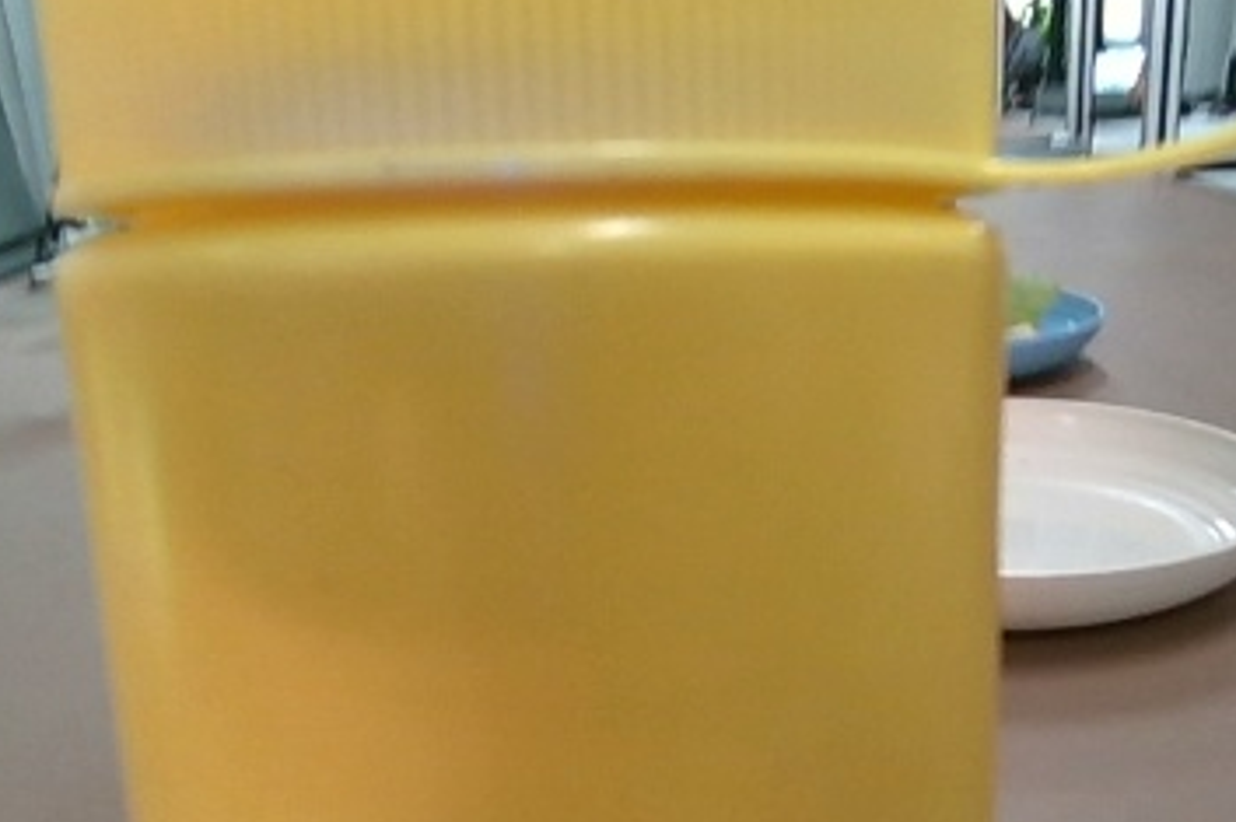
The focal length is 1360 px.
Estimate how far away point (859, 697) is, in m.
0.074
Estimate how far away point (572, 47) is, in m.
0.064
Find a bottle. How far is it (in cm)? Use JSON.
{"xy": [540, 669], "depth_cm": 6.8}
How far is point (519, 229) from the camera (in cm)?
6.5
